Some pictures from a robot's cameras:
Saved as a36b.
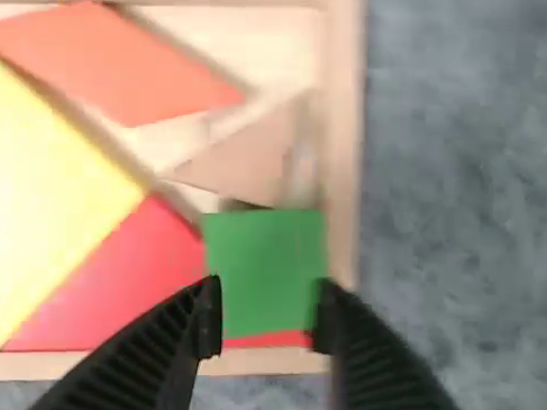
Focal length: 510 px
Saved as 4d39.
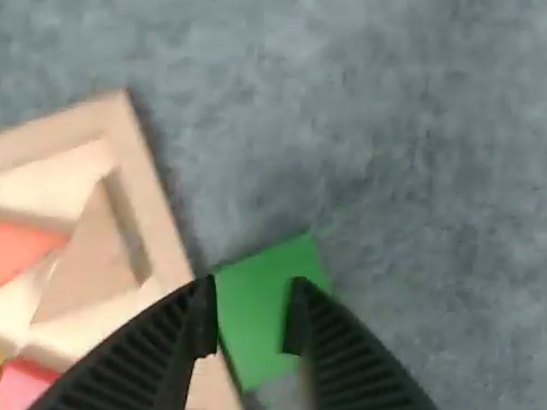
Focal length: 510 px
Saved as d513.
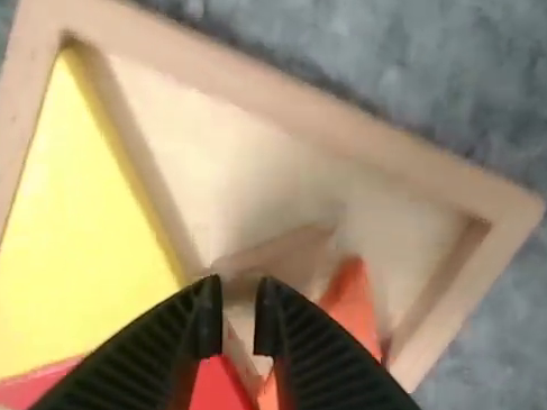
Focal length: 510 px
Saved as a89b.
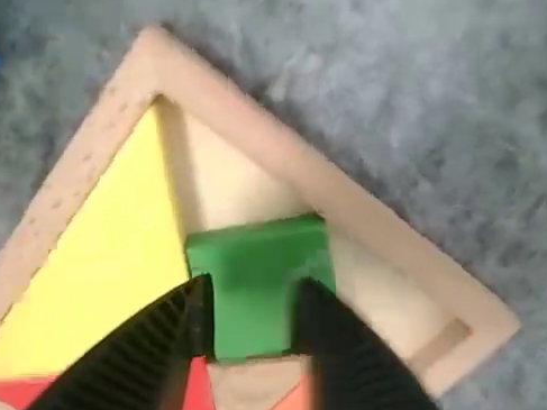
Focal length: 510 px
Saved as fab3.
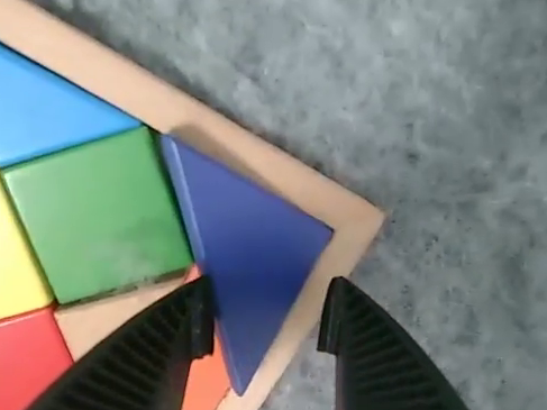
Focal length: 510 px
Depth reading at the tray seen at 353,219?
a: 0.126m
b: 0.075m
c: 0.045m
a: 0.126m
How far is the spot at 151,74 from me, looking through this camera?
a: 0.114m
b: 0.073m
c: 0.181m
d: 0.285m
a: 0.114m
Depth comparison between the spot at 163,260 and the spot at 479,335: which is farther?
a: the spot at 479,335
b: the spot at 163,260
a: the spot at 479,335
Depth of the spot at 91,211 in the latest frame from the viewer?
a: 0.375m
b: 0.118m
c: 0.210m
b: 0.118m
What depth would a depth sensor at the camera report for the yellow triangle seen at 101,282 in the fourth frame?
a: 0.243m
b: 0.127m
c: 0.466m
b: 0.127m
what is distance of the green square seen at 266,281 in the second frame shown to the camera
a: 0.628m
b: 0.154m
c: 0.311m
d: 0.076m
b: 0.154m
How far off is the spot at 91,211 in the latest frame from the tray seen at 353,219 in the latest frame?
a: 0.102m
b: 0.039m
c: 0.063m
c: 0.063m
